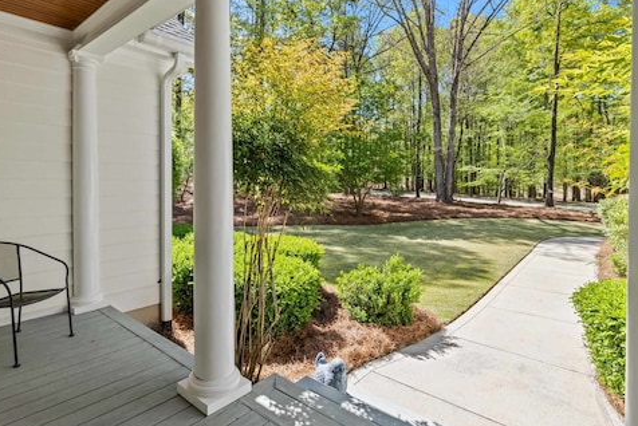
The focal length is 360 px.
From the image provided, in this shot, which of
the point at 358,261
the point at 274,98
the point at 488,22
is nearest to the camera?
the point at 274,98

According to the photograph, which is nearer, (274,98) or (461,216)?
(274,98)

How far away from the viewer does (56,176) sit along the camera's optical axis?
2989 mm

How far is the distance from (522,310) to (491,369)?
162cm

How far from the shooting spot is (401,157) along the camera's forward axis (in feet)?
35.1

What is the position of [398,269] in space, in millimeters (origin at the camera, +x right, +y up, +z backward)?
(978, -700, -4707)

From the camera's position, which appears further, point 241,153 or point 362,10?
point 362,10

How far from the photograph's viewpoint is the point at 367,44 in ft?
41.0

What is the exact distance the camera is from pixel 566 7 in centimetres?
870

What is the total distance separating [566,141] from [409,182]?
4.95m

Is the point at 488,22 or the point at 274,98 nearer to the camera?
the point at 274,98

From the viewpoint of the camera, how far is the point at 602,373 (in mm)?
3225

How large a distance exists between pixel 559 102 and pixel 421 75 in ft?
16.2

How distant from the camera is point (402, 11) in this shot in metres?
10.9

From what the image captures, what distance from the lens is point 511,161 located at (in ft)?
44.1

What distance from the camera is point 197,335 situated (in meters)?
2.00

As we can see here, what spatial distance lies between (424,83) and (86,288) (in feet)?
44.0

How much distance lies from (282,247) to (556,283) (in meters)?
4.12

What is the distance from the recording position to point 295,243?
16.9ft

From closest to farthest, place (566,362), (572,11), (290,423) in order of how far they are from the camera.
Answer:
(290,423)
(566,362)
(572,11)

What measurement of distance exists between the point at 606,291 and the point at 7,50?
5.51 metres

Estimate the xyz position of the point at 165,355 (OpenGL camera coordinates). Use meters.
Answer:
(-1.08, -0.99, -2.47)

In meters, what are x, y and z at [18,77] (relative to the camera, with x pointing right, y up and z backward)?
(-2.54, 1.15, -2.69)
